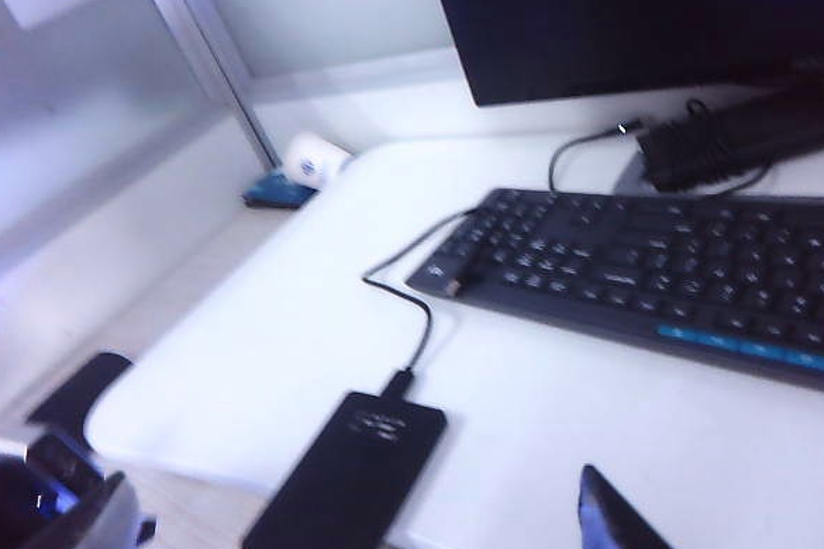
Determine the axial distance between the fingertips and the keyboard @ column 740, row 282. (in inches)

10.1 inches.

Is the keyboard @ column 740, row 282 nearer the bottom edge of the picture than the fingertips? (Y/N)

N.

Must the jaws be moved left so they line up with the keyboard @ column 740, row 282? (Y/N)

N.

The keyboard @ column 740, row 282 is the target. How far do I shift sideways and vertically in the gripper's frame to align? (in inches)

Right 7.7 inches, down 5.8 inches.

